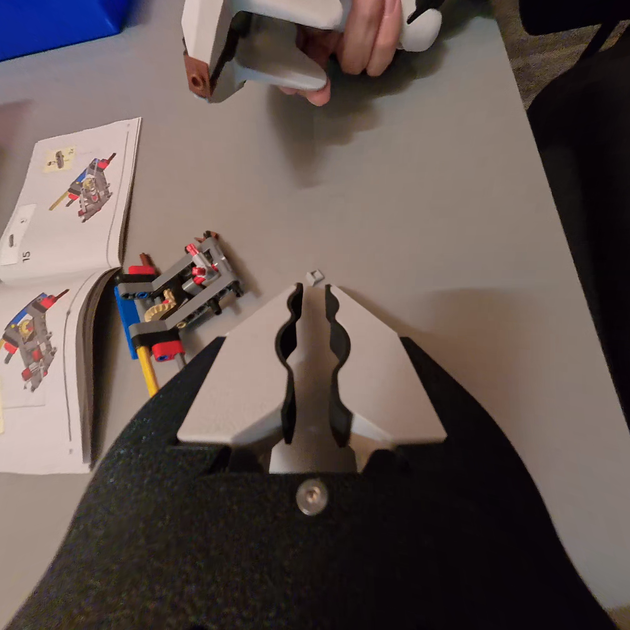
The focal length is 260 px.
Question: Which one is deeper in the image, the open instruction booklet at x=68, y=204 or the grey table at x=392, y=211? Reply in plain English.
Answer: The open instruction booklet.

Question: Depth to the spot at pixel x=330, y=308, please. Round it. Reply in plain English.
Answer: That's 13 cm.

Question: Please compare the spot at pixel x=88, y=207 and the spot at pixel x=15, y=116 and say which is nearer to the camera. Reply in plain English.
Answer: The spot at pixel x=88, y=207 is nearer.

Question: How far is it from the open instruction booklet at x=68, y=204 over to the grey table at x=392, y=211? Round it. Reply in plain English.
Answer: Roughly 25 cm.

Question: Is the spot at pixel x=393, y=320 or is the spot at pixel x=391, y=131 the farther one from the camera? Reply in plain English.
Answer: My answer is the spot at pixel x=391, y=131.

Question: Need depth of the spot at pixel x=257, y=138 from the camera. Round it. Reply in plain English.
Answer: The camera is 20 cm from the spot at pixel x=257, y=138.

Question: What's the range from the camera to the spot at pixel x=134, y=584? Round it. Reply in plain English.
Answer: 4 cm from the camera.

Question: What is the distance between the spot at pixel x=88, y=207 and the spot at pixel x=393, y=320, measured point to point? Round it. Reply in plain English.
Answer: Best guess: 24 cm.

